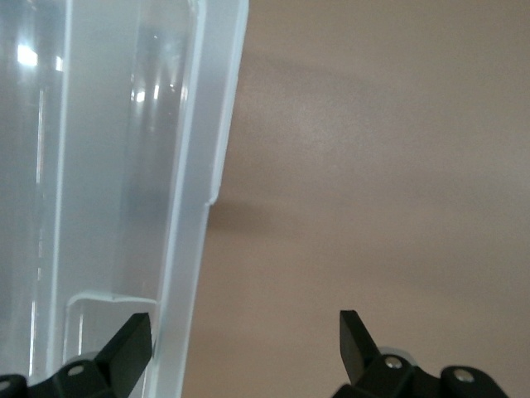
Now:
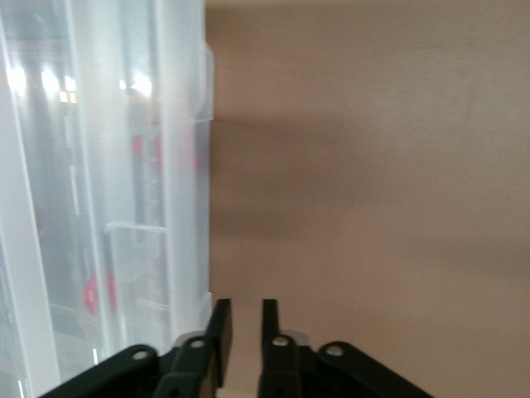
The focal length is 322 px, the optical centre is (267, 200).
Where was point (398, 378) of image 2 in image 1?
on the gripper
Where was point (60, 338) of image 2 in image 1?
out of view
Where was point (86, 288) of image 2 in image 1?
out of view
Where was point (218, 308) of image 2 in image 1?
on the gripper
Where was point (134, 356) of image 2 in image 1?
on the gripper
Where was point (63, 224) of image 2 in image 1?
out of view
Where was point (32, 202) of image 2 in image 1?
out of view
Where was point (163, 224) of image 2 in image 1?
moved
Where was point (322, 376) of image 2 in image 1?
on the gripper
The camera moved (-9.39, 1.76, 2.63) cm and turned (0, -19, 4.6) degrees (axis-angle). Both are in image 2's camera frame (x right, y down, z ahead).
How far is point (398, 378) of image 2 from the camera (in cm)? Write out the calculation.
Match in image 1: it moves with the camera, so can't triangulate
Depth by eye ≈ 9.6 cm
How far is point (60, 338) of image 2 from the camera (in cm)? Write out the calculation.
Match in image 1: out of view, so can't triangulate
Depth by eye ≈ 19.6 cm
